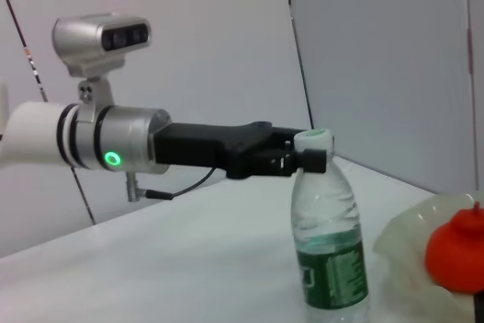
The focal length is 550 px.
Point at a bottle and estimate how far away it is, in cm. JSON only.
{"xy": [325, 213], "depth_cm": 45.5}
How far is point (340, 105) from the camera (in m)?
0.89
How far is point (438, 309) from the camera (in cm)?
47.8
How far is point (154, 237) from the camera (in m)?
0.79
